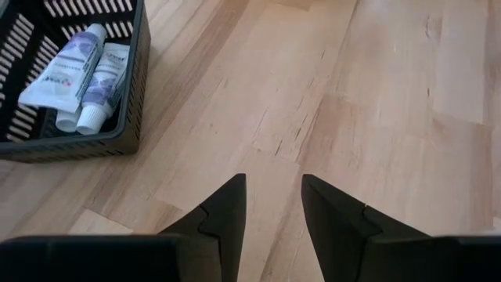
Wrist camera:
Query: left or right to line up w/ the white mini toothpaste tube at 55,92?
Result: left
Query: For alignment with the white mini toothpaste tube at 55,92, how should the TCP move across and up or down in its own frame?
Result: left 159 mm, up 27 mm
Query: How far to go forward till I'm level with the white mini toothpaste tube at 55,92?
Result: ~93 mm
